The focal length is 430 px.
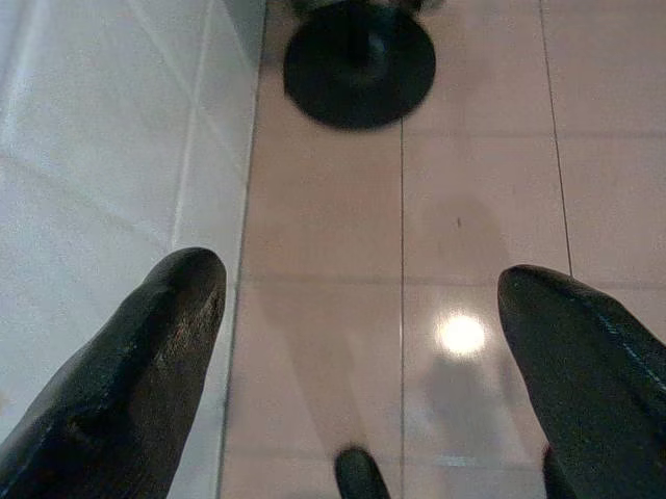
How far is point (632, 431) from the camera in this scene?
62mm

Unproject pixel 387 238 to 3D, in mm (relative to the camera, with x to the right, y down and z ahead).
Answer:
(94, -19, 759)

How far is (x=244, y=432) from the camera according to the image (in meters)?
0.689

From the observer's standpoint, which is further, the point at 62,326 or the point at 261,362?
the point at 261,362

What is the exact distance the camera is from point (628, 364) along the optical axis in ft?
0.204

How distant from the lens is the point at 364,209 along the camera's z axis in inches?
30.60

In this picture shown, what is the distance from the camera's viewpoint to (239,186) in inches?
27.75

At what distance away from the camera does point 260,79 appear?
2.779 ft

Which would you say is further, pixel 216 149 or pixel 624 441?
pixel 216 149

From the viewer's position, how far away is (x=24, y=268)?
25.7 cm

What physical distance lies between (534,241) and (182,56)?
2.032ft

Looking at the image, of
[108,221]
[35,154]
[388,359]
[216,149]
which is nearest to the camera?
[35,154]

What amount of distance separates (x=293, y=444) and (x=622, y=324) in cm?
69.4

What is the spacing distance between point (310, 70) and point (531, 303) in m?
0.842

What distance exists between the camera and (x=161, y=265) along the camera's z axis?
8.8 cm

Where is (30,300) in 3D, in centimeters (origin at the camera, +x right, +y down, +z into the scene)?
(-18.8, 3.2, 26.2)

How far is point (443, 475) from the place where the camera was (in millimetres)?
655

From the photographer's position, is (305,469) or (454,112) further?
(454,112)

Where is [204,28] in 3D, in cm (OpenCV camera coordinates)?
(-16.0, -27.0, 51.9)

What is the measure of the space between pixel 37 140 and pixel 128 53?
137 mm

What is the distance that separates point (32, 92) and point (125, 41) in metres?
0.123

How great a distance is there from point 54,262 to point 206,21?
382 millimetres

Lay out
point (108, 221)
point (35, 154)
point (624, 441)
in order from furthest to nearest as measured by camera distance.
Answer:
point (108, 221) → point (35, 154) → point (624, 441)
